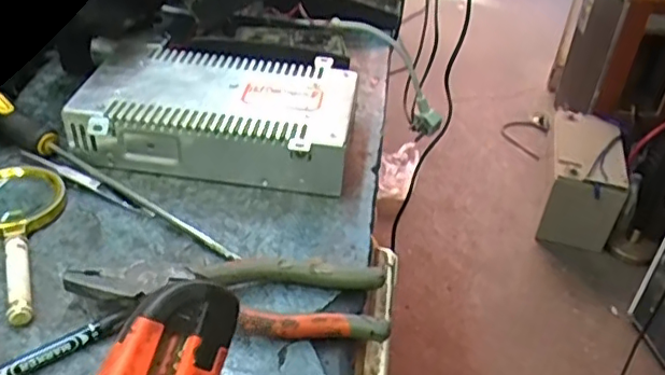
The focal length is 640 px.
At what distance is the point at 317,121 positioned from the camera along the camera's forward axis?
0.489 metres

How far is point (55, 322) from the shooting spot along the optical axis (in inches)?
15.30

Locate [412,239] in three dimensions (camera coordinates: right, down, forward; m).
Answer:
(0.204, 0.133, 1.627)

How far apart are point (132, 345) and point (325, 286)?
21.4 centimetres

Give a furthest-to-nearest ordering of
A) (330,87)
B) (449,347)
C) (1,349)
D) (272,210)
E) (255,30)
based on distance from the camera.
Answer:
1. (449,347)
2. (255,30)
3. (330,87)
4. (272,210)
5. (1,349)

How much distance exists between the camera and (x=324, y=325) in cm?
38.3

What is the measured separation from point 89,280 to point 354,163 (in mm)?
241

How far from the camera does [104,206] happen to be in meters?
0.472

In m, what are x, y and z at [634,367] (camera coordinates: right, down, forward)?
(0.654, 0.390, 1.385)

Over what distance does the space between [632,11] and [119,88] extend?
1145 millimetres

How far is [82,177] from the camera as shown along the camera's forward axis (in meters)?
0.480

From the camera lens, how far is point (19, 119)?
51.2 cm

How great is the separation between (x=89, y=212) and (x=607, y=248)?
5.010ft

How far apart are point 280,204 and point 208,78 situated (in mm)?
131

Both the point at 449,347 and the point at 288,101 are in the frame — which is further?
the point at 449,347

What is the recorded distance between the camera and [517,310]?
1488 mm

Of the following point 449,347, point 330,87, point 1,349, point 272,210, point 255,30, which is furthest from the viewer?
point 449,347

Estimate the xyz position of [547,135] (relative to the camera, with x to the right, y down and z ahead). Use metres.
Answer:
(0.731, -0.178, 2.178)

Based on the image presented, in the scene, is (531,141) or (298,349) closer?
(298,349)

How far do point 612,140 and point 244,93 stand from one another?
1.559 metres

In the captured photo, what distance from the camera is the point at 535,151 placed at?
2.116 m

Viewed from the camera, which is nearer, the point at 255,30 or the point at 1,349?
the point at 1,349

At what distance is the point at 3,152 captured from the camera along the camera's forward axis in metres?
0.514
